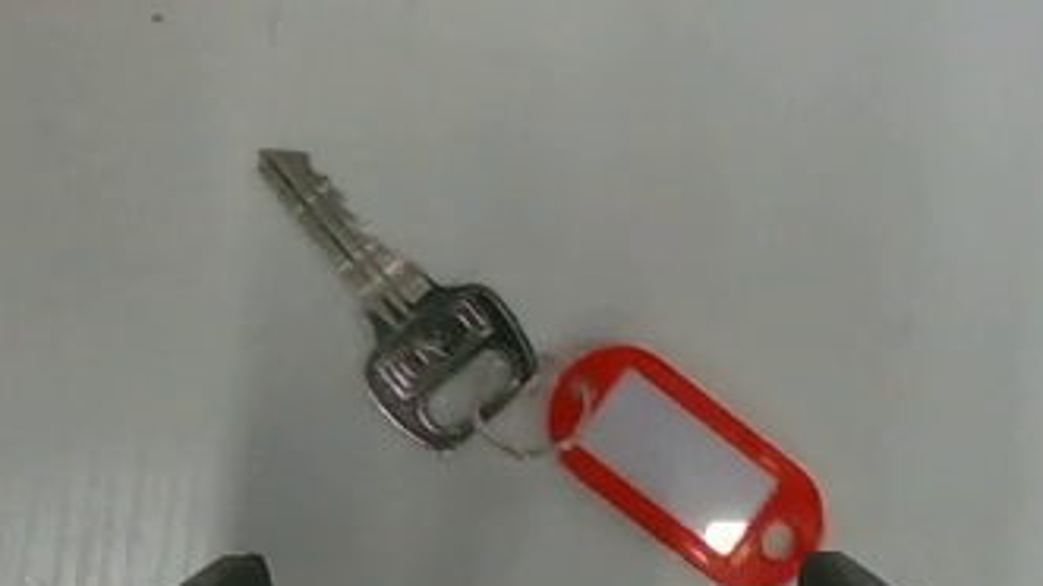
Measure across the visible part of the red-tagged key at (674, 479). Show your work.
Real size ~ 2.2 cm
Opposite edges: (639, 526), (726, 414)
Apparent size = sqrt((726 - 639)**2 + (526 - 414)**2) = 142 px
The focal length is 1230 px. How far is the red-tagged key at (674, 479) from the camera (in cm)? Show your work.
Distance from the camera = focal length * real size / apparent size = 1230 * 2.2 / 142 = 19.1 cm
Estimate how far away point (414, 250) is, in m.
0.187
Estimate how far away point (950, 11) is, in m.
0.201
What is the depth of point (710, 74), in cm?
19.5
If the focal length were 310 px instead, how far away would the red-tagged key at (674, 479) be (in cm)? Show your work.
Distance from the camera = focal length * real size / apparent size = 310 * 2.2 / 142 = 4.8 cm
